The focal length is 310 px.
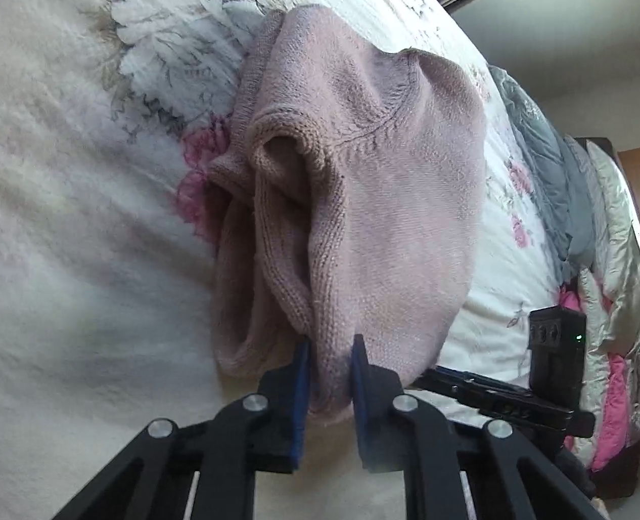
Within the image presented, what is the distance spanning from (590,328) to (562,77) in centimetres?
175.7

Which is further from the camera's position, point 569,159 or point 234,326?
point 569,159

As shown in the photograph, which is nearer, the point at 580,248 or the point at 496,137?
the point at 496,137

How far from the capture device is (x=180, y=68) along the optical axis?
0.148m

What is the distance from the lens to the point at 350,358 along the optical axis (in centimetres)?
11.7

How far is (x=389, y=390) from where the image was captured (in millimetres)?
86

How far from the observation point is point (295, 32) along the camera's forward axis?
15.8 cm

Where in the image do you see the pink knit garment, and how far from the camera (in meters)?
(378, 221), 0.163 meters

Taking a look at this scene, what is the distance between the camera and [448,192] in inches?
8.08

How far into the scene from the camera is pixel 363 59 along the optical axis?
200 millimetres

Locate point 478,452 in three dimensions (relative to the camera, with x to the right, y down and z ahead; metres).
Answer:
(0.041, 0.050, 0.062)

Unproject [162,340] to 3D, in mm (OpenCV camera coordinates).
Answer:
(-77, 38, 133)

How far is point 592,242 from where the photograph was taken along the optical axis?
0.774 meters

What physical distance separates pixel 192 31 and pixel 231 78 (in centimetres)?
4.6

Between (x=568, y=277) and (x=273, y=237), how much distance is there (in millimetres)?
1043

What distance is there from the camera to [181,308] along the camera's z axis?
0.473 ft

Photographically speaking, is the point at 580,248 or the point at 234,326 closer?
the point at 234,326

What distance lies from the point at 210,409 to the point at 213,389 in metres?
0.011
